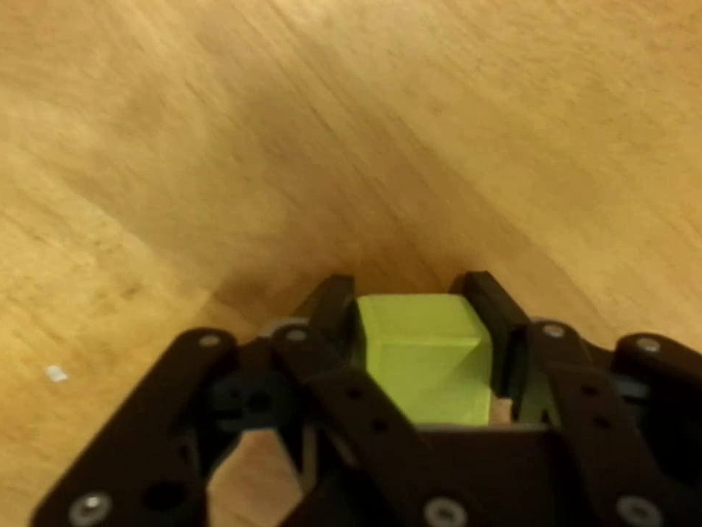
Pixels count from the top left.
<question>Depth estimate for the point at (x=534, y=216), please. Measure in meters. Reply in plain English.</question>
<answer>Along the camera's viewing axis, the point at (x=534, y=216) is 0.171 meters out.</answer>
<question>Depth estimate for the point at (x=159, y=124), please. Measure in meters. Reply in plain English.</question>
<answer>Along the camera's viewing axis, the point at (x=159, y=124) is 0.146 meters out.</answer>
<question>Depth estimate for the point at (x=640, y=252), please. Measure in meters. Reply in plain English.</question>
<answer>Along the camera's viewing axis, the point at (x=640, y=252) is 0.179 meters out.</answer>
